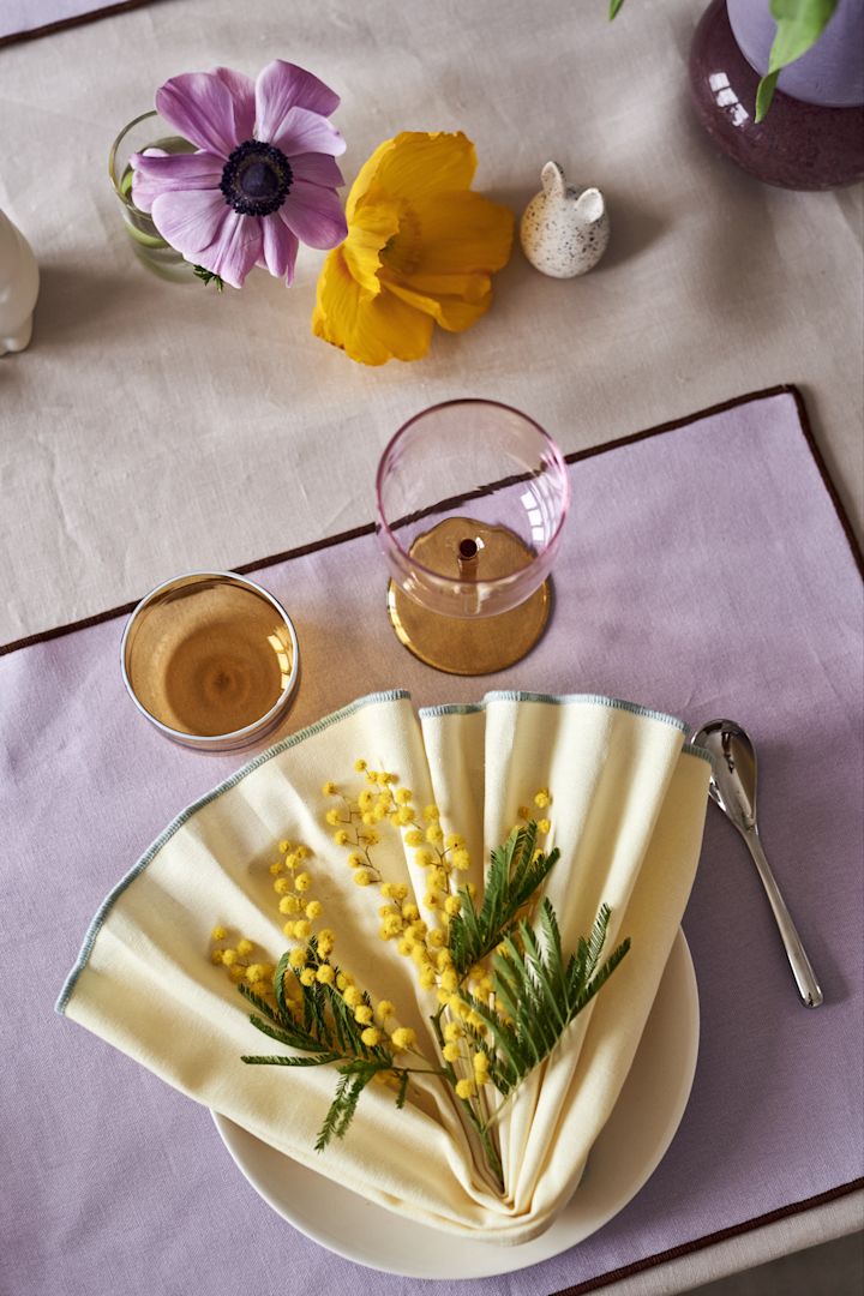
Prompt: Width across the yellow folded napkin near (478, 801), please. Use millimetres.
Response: approx. 271 millimetres

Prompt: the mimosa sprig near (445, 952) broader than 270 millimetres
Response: nope

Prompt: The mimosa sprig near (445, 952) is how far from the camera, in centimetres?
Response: approx. 76.2 centimetres

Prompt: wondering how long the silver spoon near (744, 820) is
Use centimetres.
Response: approx. 14.3 centimetres

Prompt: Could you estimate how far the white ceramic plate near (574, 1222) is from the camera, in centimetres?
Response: approx. 77.4 centimetres

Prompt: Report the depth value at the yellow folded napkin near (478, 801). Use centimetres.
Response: approx. 79.8 centimetres

